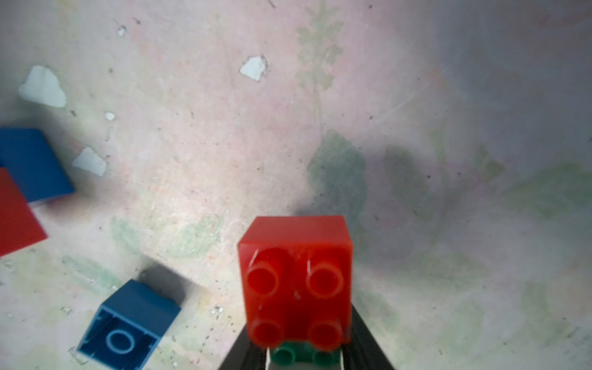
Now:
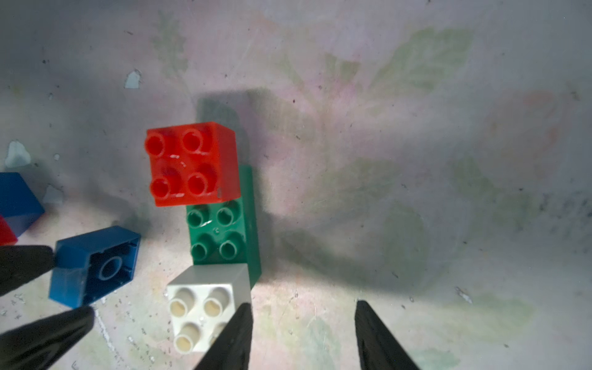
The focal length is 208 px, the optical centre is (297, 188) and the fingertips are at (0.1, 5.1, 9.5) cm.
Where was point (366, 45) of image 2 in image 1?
[519, 154]
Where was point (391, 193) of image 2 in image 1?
[471, 289]
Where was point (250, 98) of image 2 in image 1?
[387, 155]
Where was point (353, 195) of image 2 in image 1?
[440, 281]
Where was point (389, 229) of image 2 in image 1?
[454, 317]
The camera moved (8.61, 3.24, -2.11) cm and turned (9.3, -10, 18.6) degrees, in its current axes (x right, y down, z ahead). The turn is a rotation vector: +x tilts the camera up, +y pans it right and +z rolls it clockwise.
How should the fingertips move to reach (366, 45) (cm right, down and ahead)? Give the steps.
In image 1: (519, 154)
Lens distortion: small
With the camera's turn undone = (519, 154) rotated by (-9.3, 10, -18.6) degrees = (577, 96)
Parallax in x = 577 − 366 = 211 px
Pixels from centre = 577 − 297 = 280 px
Depth = (focal length × move right − pixels from centre × move ahead) / parallax = (208 × 8.61 − 280 × (-2.11)) / 211 = (1790.88 − (-590.8)) / 211 = 2381.68 / 211 = 11.3 cm
Right of the camera ≈ 3.7 cm
Down from the camera ≈ -7.3 cm
Offset = (right, down, depth) − fingertips = (3.7, -7.3, 11.3) − (0.1, 5.1, 9.5) = (3.6, -12.4, 1.8) cm
Between the fingers? no
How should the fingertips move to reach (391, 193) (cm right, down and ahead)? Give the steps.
In image 1: (471, 289)
Lens distortion: small
With the camera's turn undone = (471, 289) rotated by (-9.3, 10, -18.6) degrees = (604, 272)
Parallax in x = 604 − 391 = 213 px
Pixels from centre = 604 − 297 = 307 px
Depth = (focal length × move right − pixels from centre × move ahead) / parallax = (208 × 8.61 − 307 × (-2.11)) / 213 = (1790.88 − (-647.77)) / 213 = 2438.65 / 213 = 11.4 cm
Right of the camera = (x − centre x) × depth / focal length = (391 − 297) × 11.4 / 208 = 5.2 cm
Down from the camera = (y − centre y) × depth / focal length = (193 − 188) × 11.4 / 208 = 0.3 cm
Offset = (right, down, depth) − fingertips = (5.2, 0.3, 11.4) − (0.1, 5.1, 9.5) = (5.1, -4.8, 1.9) cm
Between the fingers? no
